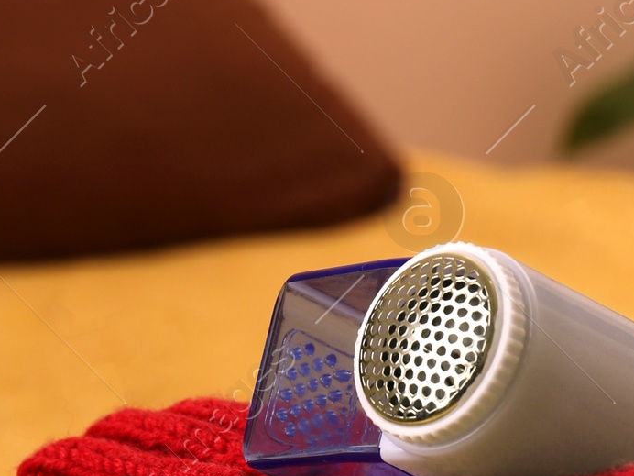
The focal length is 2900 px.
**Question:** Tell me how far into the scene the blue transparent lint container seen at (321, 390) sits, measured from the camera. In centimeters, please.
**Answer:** Roughly 75.7 cm.

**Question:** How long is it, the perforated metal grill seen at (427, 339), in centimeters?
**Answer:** Roughly 4.4 cm.

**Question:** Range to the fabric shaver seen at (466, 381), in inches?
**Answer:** Roughly 27.9 in.

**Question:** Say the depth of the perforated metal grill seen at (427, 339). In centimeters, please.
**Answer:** Roughly 71.6 cm.

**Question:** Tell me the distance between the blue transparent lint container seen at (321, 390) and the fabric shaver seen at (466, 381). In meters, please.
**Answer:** Roughly 0.059 m.

